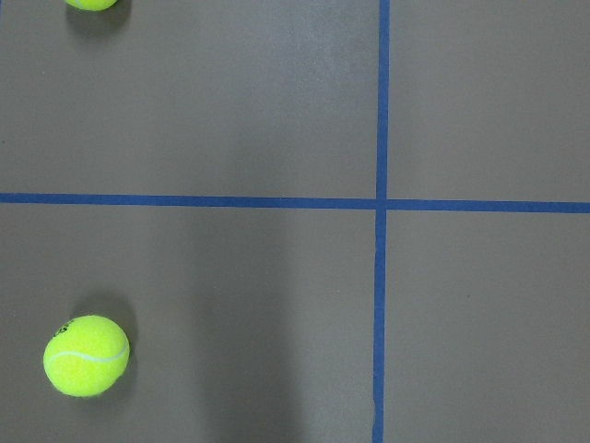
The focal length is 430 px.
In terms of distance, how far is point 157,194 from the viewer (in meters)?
0.420

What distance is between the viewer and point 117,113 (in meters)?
0.427

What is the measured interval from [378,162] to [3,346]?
1.349 ft

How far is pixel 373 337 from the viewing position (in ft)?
1.316

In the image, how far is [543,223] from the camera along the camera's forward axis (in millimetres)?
398

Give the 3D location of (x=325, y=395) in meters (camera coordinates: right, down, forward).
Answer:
(0.029, 0.165, 0.400)

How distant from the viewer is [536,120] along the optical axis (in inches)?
15.87

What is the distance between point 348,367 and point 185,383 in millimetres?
157

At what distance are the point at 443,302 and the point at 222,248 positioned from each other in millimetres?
216

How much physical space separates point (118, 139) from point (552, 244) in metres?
0.430

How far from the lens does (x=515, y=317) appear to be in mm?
395

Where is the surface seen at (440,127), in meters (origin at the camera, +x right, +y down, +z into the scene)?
(0.139, -0.088, 0.408)

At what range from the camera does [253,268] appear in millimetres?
411

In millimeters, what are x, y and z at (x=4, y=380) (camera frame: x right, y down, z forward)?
(-287, 159, 417)

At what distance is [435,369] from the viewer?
0.396 meters

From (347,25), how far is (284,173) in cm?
15.8

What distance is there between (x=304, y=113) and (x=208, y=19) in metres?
0.137

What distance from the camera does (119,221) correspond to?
42.0 centimetres

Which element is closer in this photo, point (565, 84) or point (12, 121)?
point (565, 84)

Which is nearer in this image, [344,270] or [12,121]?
[344,270]
